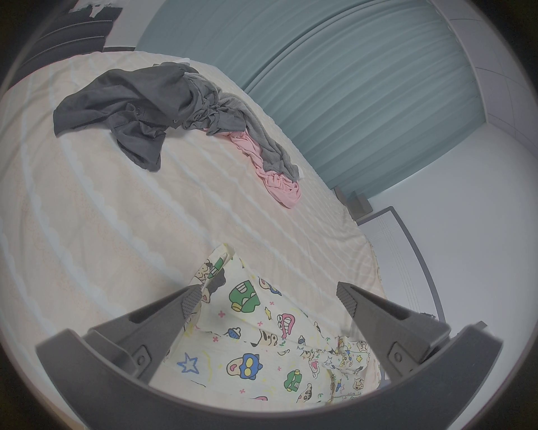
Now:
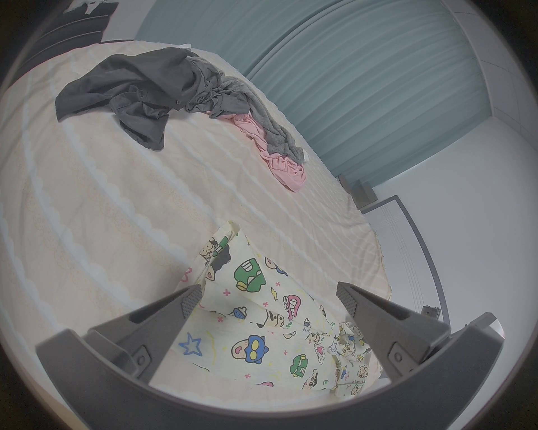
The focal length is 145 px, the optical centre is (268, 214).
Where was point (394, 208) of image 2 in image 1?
[389, 219]
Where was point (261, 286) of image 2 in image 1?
[255, 306]
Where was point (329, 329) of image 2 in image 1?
[324, 345]
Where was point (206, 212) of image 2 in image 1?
[201, 234]
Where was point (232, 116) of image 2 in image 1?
[228, 133]
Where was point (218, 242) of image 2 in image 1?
[214, 264]
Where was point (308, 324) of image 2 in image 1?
[302, 341]
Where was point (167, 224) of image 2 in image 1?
[163, 247]
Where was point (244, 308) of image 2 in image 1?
[238, 329]
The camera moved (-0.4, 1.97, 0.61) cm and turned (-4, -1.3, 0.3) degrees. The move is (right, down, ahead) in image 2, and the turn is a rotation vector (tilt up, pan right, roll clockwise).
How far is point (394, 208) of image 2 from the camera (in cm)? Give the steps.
In image 1: (389, 219)
Lens distortion: too large to triangulate
Depth by eye ≈ 112.6 cm
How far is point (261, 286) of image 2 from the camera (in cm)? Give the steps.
In image 1: (255, 306)
Lens distortion: too large to triangulate
Depth by eye ≈ 19.6 cm
